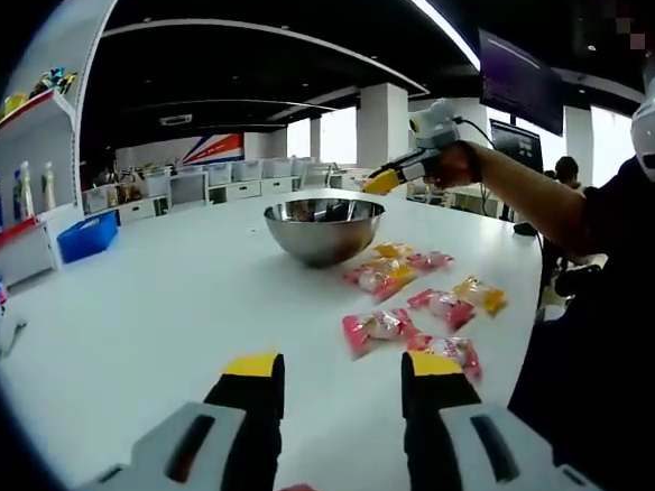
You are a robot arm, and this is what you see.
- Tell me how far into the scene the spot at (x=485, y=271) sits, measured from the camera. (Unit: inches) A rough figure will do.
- 13 in.
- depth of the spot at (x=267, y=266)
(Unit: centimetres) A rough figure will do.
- 39 cm.
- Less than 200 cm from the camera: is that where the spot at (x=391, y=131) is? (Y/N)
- N.
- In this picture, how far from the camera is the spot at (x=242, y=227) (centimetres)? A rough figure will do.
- 63 cm.
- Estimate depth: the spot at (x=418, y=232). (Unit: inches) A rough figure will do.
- 22 in.
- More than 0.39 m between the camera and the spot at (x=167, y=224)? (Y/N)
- Y.
